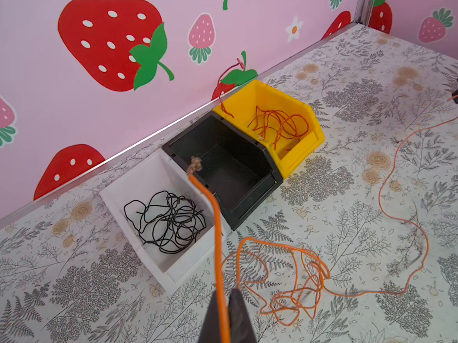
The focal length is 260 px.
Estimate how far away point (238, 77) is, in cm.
69.6
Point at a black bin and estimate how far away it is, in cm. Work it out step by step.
Location: (240, 173)
Edges: (193, 124), (260, 202)
Size in pixels = √((260 - 193)² + (202 - 124)²) = 103 px
True size ≈ 18.3 cm
Depth = focal length · true size / size in pixels = 260 · 18.3 / 103 = 46.2 cm
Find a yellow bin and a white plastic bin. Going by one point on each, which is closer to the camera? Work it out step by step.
Yellow bin: at (256, 94), depth ≈ 57.1 cm
White plastic bin: at (156, 174), depth ≈ 47.5 cm
Compare the depths: 47.5 < 57.1
Closer: white plastic bin
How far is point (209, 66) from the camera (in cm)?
63.0
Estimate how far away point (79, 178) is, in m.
0.58
